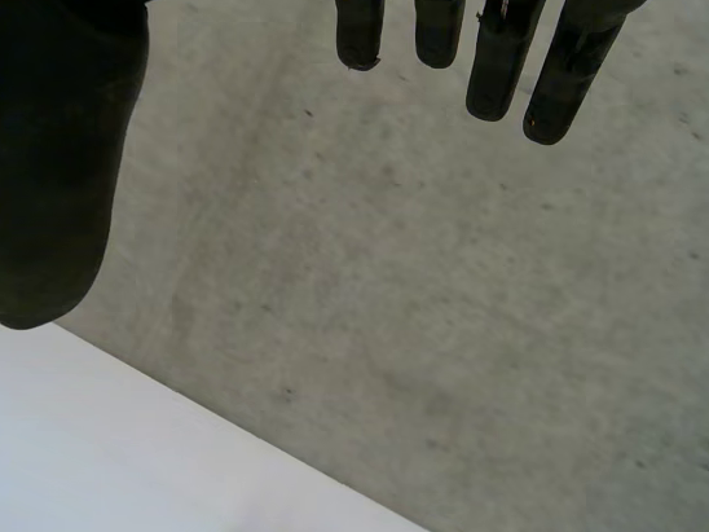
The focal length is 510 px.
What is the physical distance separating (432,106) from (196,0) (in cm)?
34.7

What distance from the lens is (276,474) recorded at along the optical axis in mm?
645

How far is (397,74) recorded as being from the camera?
2.082 feet

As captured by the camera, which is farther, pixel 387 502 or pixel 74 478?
pixel 387 502

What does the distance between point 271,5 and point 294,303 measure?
0.391 m

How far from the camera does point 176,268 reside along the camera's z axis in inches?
27.43

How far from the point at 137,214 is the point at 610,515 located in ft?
2.396

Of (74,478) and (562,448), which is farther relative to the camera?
(562,448)

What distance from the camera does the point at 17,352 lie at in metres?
0.624

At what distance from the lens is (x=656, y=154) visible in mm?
604

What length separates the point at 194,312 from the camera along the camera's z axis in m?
0.699

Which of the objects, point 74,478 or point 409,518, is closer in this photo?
point 74,478

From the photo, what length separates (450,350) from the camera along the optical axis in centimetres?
65.9

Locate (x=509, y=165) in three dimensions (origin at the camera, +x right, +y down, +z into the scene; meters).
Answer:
(0.190, -0.124, 0.628)

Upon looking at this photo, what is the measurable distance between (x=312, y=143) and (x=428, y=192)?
163mm

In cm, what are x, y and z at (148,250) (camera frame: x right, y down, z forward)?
(-28.7, -2.2, 70.0)

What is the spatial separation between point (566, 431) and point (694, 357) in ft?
0.570

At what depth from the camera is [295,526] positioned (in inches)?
22.62

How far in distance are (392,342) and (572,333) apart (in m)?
0.222

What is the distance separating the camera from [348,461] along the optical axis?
692 mm

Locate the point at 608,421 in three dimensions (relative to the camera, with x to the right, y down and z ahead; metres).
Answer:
(0.313, 0.191, 0.642)
